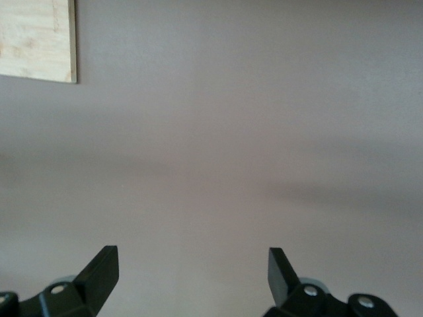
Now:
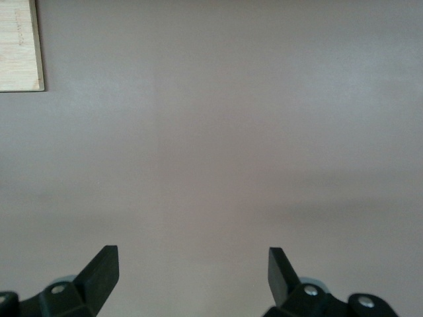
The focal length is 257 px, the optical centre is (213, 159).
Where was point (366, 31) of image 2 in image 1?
out of view
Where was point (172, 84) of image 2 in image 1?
[213, 96]
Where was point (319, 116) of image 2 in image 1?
[377, 157]
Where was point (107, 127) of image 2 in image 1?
[137, 131]
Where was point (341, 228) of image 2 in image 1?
[372, 278]
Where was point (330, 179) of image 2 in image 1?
[372, 227]
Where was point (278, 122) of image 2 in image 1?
[326, 156]
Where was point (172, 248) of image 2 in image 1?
[187, 261]
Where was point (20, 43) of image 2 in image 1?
[55, 30]
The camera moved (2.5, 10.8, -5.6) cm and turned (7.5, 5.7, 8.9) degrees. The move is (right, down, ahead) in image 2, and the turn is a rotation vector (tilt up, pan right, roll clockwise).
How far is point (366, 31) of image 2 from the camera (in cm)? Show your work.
Match in image 1: out of view, so can't triangulate
Estimated depth ≈ 51.7 cm
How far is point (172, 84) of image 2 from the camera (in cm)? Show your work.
Match in image 1: (213, 96)
Lens distortion: small
Without the rotation = (213, 96) rotated by (-7.5, -5.7, -8.9) degrees = (181, 133)
Disparity in y = 133 − 84 = 49 px
Pixels from centre = 133 − 159 = -26 px
Depth = (focal length × move down − pixels from centre × move ahead) ÷ disparity = (257 × 10.8 − (-26) × (-5.6)) ÷ 49 = (2775.6 − 145.6) ÷ 49 = 2630 ÷ 49 = 53.7 cm
